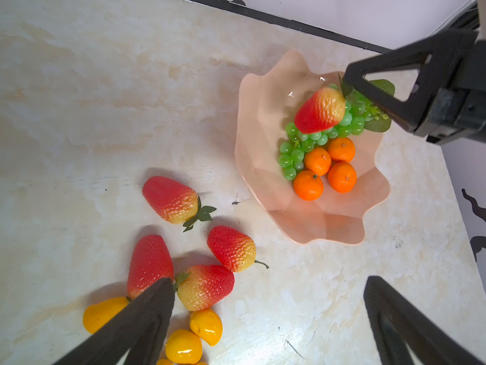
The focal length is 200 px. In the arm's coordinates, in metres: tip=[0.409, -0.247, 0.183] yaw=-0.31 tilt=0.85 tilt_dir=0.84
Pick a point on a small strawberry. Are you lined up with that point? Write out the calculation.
Small strawberry: pixel (204, 283)
Where the gripper would land, going straight down: (206, 260)
Offset right in the picture ≈ -0.005 m
Offset up in the picture ≈ -0.017 m
Picture right, in the arm's axes = (cos(yaw), sin(yaw)) = (cos(-0.31), sin(-0.31)) = (0.952, -0.305)
Picture up, in the arm's axes = (-sin(yaw), cos(yaw)) = (0.305, 0.952)
Move = offset right · picture right + offset up · picture up = -0.005 · (0.952, -0.305) + (-0.017) · (0.305, 0.952) = (-0.010, -0.015) m
Target = tip + move = (0.409, -0.247) + (-0.010, -0.015) = (0.399, -0.262) m
Length of the move = √((-0.010)² + (-0.015)²) = 0.018 m
Lined up (within 0.02 m)? 0.018 < 0.02, so yes
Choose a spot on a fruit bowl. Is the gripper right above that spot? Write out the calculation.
Fruit bowl: pixel (328, 218)
Where the gripper would land, going straight down: (206, 260)
Offset right in the picture ≈ 0.158 m
Offset up in the picture ≈ 0.048 m
Picture right, in the arm's axes = (cos(yaw), sin(yaw)) = (cos(-0.31), sin(-0.31)) = (0.952, -0.305)
Picture up, in the arm's axes = (-sin(yaw), cos(yaw)) = (0.305, 0.952)
Move = offset right · picture right + offset up · picture up = 0.158 · (0.952, -0.305) + 0.048 · (0.305, 0.952) = (0.165, -0.002) m
Target = tip + move = (0.409, -0.247) + (0.165, -0.002) = (0.574, -0.249) m
Length of the move = √(0.165² + (-0.002)²) = 0.165 m
Lined up (within 0.02 m)? 0.165 ≥ 0.02, so no
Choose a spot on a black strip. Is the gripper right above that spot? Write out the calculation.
Black strip: pixel (257, 17)
Where the gripper would land, going straight down: (206, 260)
Offset right in the picture ≈ 0.061 m
Offset up in the picture ≈ 0.389 m
Picture right, in the arm's axes = (cos(yaw), sin(yaw)) = (cos(-0.31), sin(-0.31)) = (0.952, -0.305)
Picture up, in the arm's axes = (-sin(yaw), cos(yaw)) = (0.305, 0.952)
Move = offset right · picture right + offset up · picture up = 0.061 · (0.952, -0.305) + 0.389 · (0.305, 0.952) = (0.177, 0.352) m
Target = tip + move = (0.409, -0.247) + (0.177, 0.352) = (0.586, 0.105) m
Length of the move = √(0.177² + 0.352²) = 0.394 m
Lined up (within 0.02 m)? 0.394 ≥ 0.02, so no
